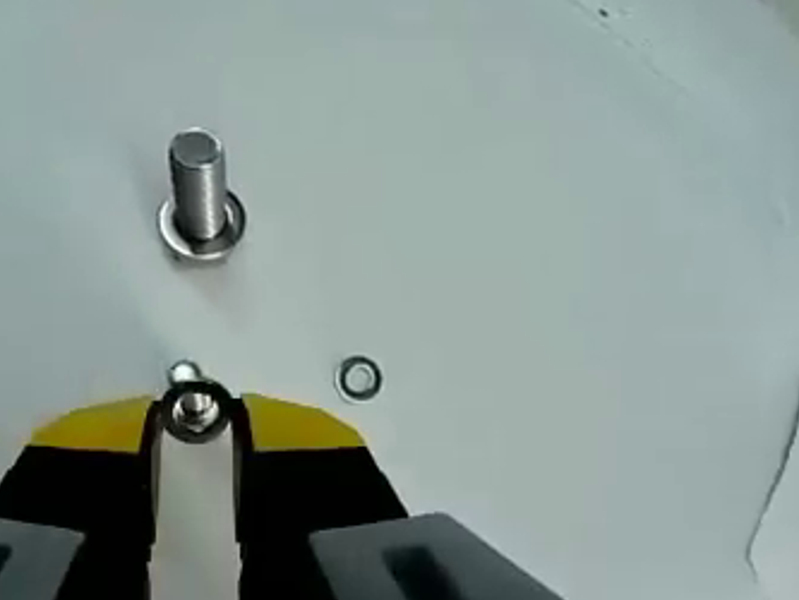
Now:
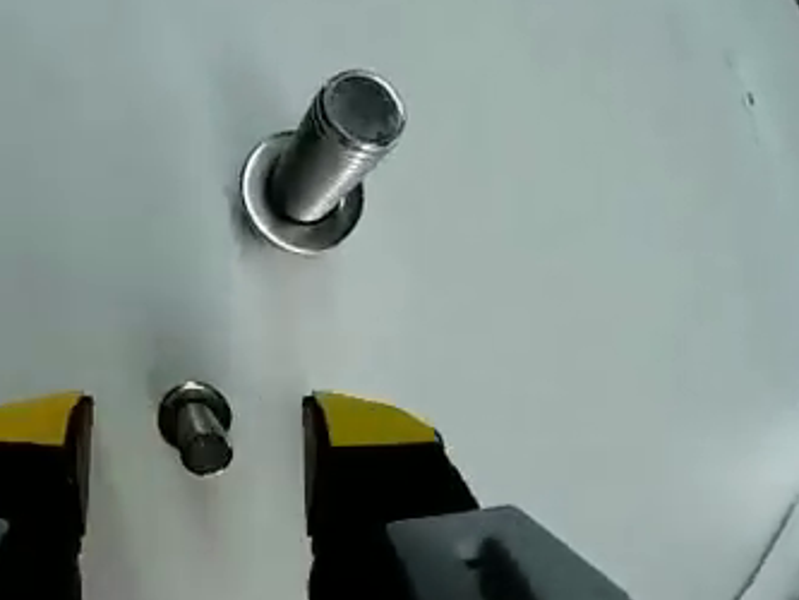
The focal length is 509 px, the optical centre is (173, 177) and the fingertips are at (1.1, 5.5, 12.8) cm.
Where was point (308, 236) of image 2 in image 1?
[216, 245]
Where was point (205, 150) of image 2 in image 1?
[131, 211]
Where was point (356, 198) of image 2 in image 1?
[235, 204]
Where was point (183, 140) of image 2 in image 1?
[117, 212]
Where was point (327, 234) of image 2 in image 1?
[227, 238]
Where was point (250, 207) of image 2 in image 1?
[169, 240]
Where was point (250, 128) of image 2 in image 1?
[161, 191]
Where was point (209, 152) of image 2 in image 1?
[135, 211]
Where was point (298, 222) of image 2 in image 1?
[206, 239]
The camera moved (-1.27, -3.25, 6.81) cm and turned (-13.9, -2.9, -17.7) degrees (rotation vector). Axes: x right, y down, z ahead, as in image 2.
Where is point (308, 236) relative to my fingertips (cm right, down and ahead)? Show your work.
In image 1: (216, 245)
Lens distortion: small
Corrected for the turn = (216, 245) rotated by (13.9, 2.9, 17.7) degrees = (238, 137)
Parallax in y = 137 - 236 = -99 px
Pixels from centre = 137 - 177 = -40 px
Depth = (focal length * move down - pixels from centre * move ahead) / parallax = (509 * (-3.25) - (-40) * 6.81) / (-99) = (-1654.25 - (-272.4)) / (-99) = -1381.85 / (-99) = 14.0 cm
Right of the camera = (x - centre x) * depth / focal length = (308 - 173) * 14.0 / 509 = 3.7 cm
Down from the camera = (y - centre y) * depth / focal length = (236 - 177) * 14.0 / 509 = 1.6 cm
From the fingertips = (right, down, depth) - fingertips = (3.7, 1.6, 14.0) - (1.1, 5.5, 12.8) = (2.6, -3.9, 1.2) cm
Between the fingers? no
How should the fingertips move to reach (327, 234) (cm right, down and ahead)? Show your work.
In image 1: (227, 238)
Lens distortion: small
Corrected for the turn = (227, 238) rotated by (13.9, 2.9, 17.7) degrees = (251, 133)
Parallax in y = 133 - 234 = -101 px
Pixels from centre = 133 - 177 = -44 px
Depth = (focal length * move down - pixels from centre * move ahead) / parallax = (509 * (-3.25) - (-44) * 6.81) / (-101) = (-1654.25 - (-299.64)) / (-101) = -1354.61 / (-101) = 13.4 cm
Right of the camera ~ 4.2 cm
Down from the camera ~ 1.6 cm
From the fingertips = (right, down, depth) - fingertips = (4.2, 1.6, 13.4) - (1.1, 5.5, 12.8) = (3.1, -3.9, 0.6) cm
Between the fingers? no
